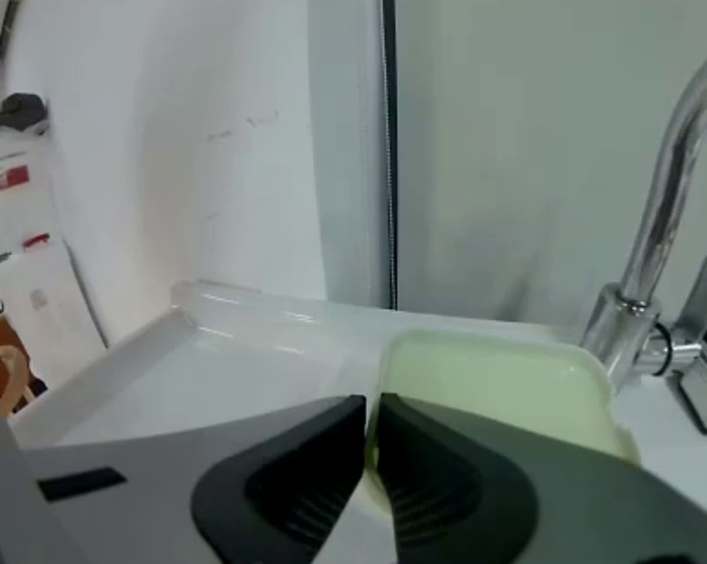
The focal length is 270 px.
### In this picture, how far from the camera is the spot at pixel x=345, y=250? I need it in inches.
Depth: 12.4 inches.

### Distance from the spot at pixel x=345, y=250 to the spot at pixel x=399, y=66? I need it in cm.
Around 25.9 centimeters.

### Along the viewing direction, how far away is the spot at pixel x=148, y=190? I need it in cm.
The depth is 38.0 centimeters.

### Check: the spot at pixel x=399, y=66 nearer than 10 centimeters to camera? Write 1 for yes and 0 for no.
0

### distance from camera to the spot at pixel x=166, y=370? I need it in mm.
Roughly 286 millimeters.

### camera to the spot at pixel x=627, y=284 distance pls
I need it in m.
0.130 meters, roughly.

